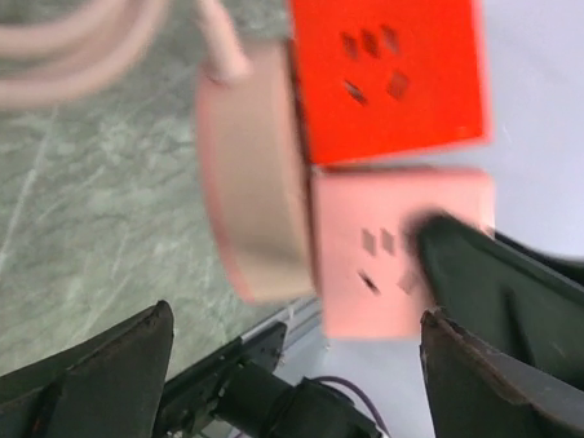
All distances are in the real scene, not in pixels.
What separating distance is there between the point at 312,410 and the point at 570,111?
0.427 m

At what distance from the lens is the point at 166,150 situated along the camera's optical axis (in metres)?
0.318

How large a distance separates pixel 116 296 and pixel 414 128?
237 millimetres

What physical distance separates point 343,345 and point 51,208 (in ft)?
1.918

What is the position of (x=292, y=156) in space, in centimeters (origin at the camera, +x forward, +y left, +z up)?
(16.2, 0.0, 1.9)

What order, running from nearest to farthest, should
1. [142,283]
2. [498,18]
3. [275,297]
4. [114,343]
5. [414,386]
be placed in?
[114,343] < [275,297] < [142,283] < [498,18] < [414,386]

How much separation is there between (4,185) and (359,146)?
169 mm

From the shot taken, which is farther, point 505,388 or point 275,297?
point 275,297

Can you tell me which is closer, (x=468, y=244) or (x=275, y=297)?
(x=468, y=244)

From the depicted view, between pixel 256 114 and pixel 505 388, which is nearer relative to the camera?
pixel 505 388

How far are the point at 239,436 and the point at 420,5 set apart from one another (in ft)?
1.767

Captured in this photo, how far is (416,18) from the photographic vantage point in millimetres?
157

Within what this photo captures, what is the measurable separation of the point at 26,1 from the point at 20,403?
0.638 feet

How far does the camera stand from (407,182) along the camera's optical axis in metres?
0.166

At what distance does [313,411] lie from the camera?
1.414 feet

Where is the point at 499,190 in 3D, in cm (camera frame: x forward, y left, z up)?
(60.7, -25.2, 3.4)

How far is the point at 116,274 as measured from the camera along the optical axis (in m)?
0.320

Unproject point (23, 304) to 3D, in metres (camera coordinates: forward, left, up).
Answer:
(0.268, 0.141, -0.045)

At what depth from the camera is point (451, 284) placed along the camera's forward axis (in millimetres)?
163

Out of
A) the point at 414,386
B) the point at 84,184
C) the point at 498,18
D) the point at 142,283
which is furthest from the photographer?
the point at 414,386

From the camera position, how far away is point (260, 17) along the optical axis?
349 millimetres

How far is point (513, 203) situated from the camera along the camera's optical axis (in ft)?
1.970

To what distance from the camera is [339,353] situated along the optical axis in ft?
2.549
